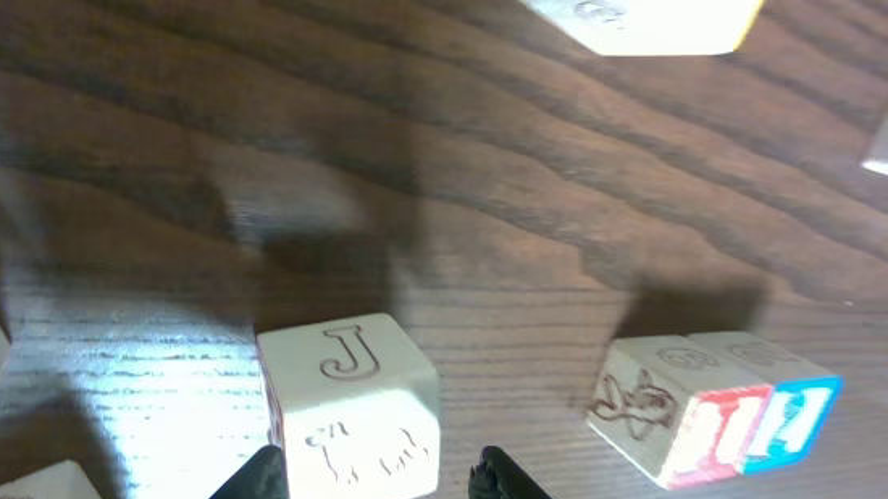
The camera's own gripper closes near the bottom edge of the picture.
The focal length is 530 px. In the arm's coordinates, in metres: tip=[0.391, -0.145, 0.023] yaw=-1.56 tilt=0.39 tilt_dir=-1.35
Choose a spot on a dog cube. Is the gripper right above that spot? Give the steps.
Dog cube: at (808, 385)
Going straight down, the gripper lands at: (366, 470)
Error right in the image ≈ 0.130 m
Error up in the image ≈ -0.008 m (measured parallel to the ground, though from here the point appears above the landing spot)
Image right, in the arm's axes = (cos(yaw), sin(yaw)) = (cos(-1.56), sin(-1.56)) = (0.011, -1.000)
Image up, in the arm's axes = (-sin(yaw), cos(yaw)) = (1.000, 0.011)
Move = error right · image right + error up · image up = 0.130 · (0.011, -1.000) + (-0.008) · (1.000, 0.011) = (-0.007, -0.130) m
New position = tip + move = (0.391, -0.145) + (-0.007, -0.130) = (0.384, -0.275) m
Distance to move = √((-0.007)² + (-0.130)²) = 0.130 m
Lined up (within 0.02 m)? 0.130 ≥ 0.02, so no
